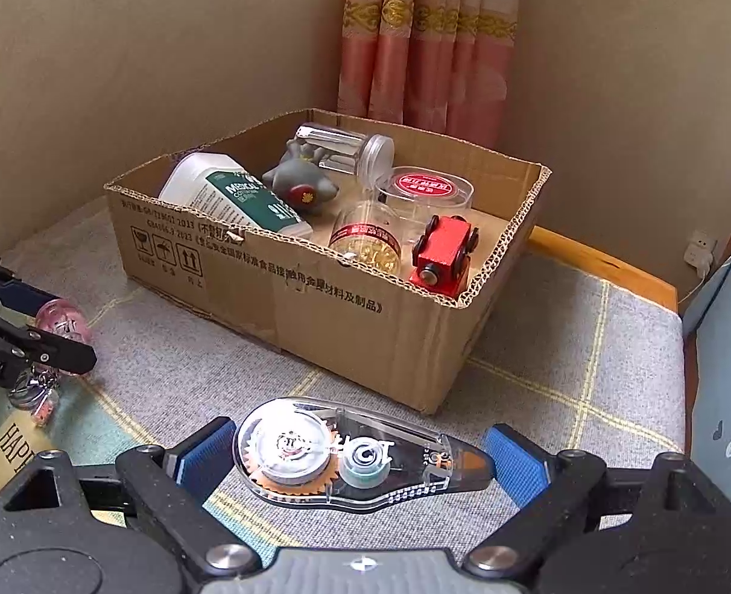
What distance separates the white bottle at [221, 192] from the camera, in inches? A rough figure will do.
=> About 10 in.
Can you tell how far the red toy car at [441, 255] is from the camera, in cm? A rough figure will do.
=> The red toy car at [441, 255] sits about 24 cm away.
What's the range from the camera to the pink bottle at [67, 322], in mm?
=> I'd estimate 231 mm.
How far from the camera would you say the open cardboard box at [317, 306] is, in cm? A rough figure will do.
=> 22 cm from the camera.
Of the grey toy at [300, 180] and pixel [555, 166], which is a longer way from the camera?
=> Pixel [555, 166] is further.
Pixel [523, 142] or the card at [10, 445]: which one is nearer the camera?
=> The card at [10, 445] is nearer.
